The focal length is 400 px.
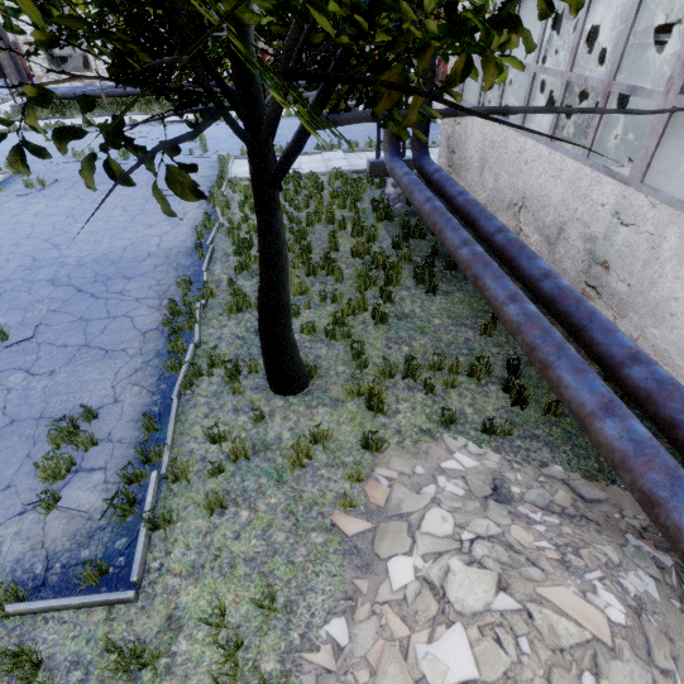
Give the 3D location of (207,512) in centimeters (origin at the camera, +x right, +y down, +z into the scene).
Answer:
(-173, 222, 513)

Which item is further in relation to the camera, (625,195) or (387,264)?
(387,264)

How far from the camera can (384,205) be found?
1309 centimetres

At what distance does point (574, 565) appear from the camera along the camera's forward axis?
3898 mm

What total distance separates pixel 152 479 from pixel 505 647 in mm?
4703

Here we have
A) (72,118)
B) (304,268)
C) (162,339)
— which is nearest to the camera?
(162,339)

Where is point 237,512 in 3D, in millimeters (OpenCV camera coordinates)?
(-1400, 2291, 5297)

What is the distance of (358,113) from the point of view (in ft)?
13.2

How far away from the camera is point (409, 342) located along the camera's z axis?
8.06 metres

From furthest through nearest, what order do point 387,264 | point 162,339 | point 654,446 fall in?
point 387,264
point 162,339
point 654,446

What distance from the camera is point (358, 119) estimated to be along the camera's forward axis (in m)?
4.02

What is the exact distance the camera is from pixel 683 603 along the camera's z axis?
4124mm

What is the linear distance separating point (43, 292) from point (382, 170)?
11.9 meters

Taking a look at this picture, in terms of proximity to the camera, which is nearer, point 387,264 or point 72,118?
point 387,264

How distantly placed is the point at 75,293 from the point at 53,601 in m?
7.52

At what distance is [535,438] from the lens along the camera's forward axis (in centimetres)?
609

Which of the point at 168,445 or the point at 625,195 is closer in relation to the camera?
the point at 168,445

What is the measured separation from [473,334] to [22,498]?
7.88 metres

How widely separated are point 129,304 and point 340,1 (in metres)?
8.47

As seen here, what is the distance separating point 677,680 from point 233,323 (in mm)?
8278

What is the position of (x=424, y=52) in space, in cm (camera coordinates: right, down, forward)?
(53, -185, 272)

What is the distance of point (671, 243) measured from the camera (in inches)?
238

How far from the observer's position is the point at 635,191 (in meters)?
6.63
